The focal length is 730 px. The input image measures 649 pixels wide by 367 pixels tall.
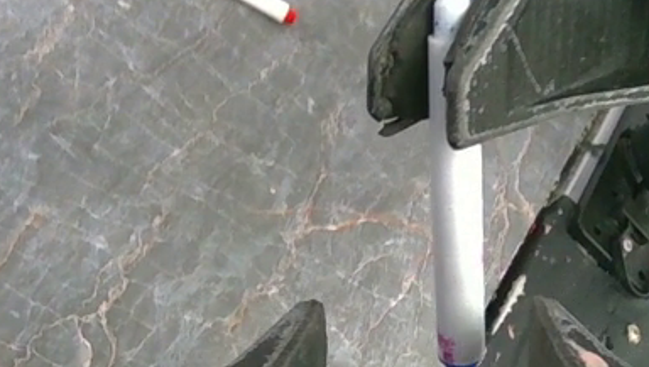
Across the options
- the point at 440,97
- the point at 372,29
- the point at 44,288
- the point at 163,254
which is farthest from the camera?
the point at 372,29

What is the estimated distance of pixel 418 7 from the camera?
120 mm

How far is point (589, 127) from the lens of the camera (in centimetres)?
48.1

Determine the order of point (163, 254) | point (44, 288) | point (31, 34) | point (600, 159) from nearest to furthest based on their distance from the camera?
point (44, 288)
point (163, 254)
point (31, 34)
point (600, 159)

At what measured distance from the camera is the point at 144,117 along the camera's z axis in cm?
32.6

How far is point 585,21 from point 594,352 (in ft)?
0.207

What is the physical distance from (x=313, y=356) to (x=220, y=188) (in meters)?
0.204

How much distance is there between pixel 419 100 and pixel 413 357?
22.9 centimetres

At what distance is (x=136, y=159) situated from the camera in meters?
0.315

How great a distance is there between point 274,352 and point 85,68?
9.57 inches

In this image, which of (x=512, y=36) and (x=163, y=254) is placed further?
(x=163, y=254)

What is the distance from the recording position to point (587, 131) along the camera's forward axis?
1.572 ft

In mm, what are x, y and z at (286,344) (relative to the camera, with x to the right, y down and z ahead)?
(-6, 25, 116)

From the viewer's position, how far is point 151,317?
285mm

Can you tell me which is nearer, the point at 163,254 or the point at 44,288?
the point at 44,288

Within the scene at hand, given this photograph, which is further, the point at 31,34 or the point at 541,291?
the point at 541,291

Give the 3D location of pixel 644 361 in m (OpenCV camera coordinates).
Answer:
(0.183, 0.101, 0.391)

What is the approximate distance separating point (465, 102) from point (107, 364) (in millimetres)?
199

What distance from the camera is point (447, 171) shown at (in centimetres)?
12.3

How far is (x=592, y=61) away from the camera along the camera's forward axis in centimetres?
13.8

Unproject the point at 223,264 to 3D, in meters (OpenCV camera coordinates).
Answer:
(-0.040, 0.034, 0.309)

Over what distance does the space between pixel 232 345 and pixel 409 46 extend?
0.201m

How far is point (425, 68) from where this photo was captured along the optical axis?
0.390 feet
